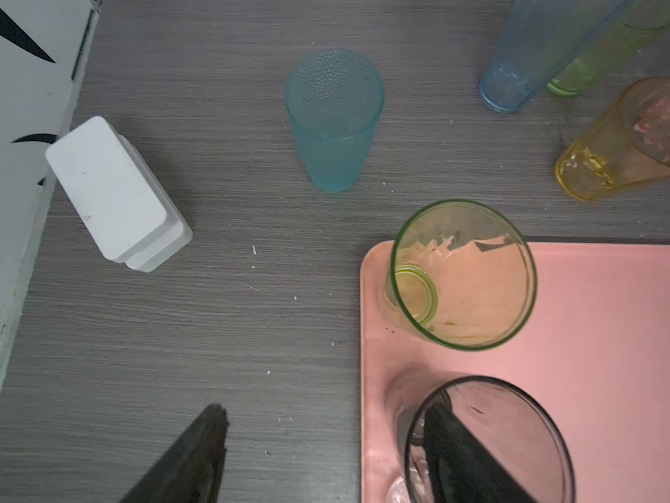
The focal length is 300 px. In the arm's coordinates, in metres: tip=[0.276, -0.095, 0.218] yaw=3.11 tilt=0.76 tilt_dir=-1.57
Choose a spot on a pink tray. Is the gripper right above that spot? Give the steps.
Pink tray: at (622, 351)
Where the gripper would land: (325, 374)
Offset right in the image ≈ 0.292 m
Offset up in the image ≈ 0.016 m
Image right, in the arm's axes = (cos(yaw), sin(yaw)) = (cos(3.11), sin(3.11)) = (-1.000, 0.032)
Image up, in the arm's axes = (-sin(yaw), cos(yaw)) = (-0.032, -1.000)
Move = offset right × image right + offset up × image up = 0.292 × (-1.000, 0.032) + 0.016 × (-0.032, -1.000) = (-0.293, -0.007) m
Goal = tip + move = (0.276, -0.095) + (-0.293, -0.007) = (-0.017, -0.102) m
Distance to move = √((-0.293)² + (-0.007)²) = 0.293 m
Lined up (within 0.02 m)? 0.293 ≥ 0.02, so no
